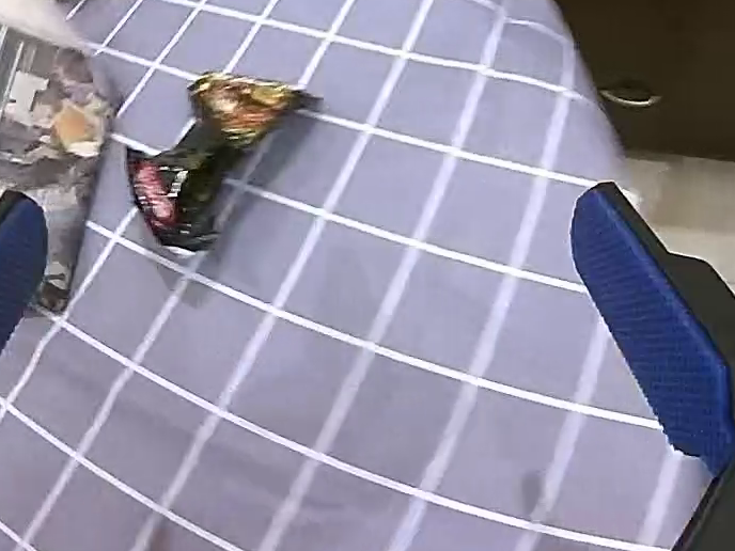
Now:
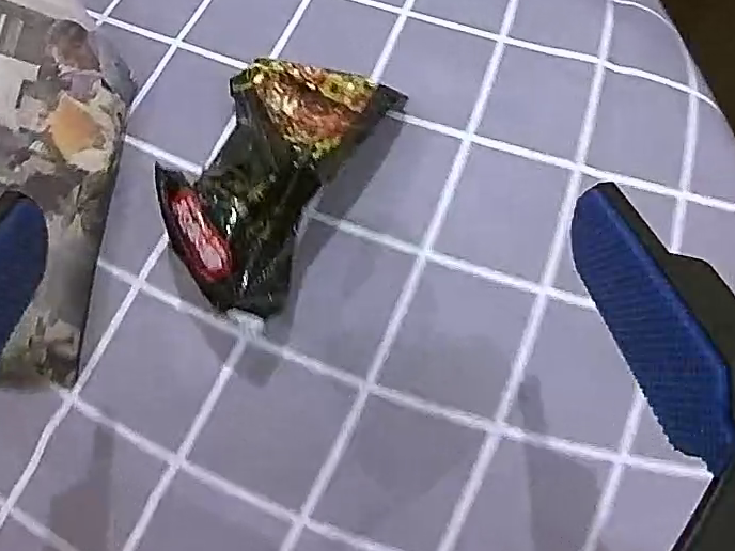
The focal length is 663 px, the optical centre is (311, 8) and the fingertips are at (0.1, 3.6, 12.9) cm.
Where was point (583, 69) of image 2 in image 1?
[468, 76]
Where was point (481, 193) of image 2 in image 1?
[374, 171]
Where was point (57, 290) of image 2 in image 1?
[55, 244]
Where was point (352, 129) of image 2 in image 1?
[272, 121]
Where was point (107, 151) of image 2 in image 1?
[97, 142]
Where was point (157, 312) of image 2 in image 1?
[126, 256]
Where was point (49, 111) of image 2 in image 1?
[55, 113]
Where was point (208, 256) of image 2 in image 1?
[159, 209]
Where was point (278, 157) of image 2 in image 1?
[216, 142]
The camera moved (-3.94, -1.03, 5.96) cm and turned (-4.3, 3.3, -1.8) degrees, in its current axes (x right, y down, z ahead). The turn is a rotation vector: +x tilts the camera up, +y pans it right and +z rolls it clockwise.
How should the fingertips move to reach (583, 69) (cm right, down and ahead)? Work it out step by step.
In image 1: (468, 76)
Lens distortion: too large to triangulate
Depth by eye ≈ 19.3 cm
Right of the camera ≈ 8.5 cm
Down from the camera ≈ 1.9 cm
From the fingertips = (right, down, depth) - fingertips = (8.5, 1.9, 19.3) - (0.1, 3.6, 12.9) = (8.4, -1.7, 6.4) cm
Is that point where the fingertips would close? no
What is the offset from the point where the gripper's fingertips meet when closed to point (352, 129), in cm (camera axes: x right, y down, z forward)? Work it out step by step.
In image 1: (272, 121)
Lens distortion: small
Without the rotation = (272, 121) rotated by (4.3, -3.3, 1.8) degrees = (231, 69)
Parallax in x = 231 - 352 = -121 px
Pixels from centre = 231 - 311 = -80 px
Depth = (focal length · move right - pixels from centre · move ahead) / parallax = (663 · (-3.94) - (-80) · 5.96) / (-121) = (-2612.22 - (-476.8)) / (-121) = -2135.42 / (-121) = 17.6 cm
Right of the camera = (x - centre x) · depth / focal length = (352 - 311) · 17.6 / 663 = 1.1 cm
Down from the camera = (y - centre y) · depth / focal length = (129 - 8) · 17.6 / 663 = 3.2 cm
From the fingertips = (right, down, depth) - fingertips = (1.1, 3.2, 17.6) - (0.1, 3.6, 12.9) = (1.0, -0.4, 4.7) cm
Is that point where the fingertips would close? no
